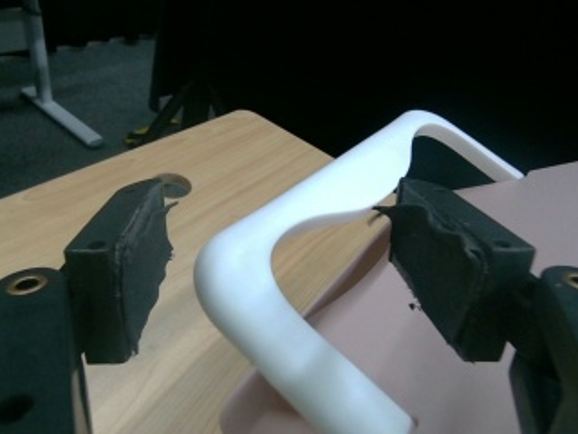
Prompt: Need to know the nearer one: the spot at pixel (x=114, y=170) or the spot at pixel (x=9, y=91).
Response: The spot at pixel (x=114, y=170)

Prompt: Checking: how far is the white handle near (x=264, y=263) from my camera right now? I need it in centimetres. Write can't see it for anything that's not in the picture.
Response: 11.6 centimeters

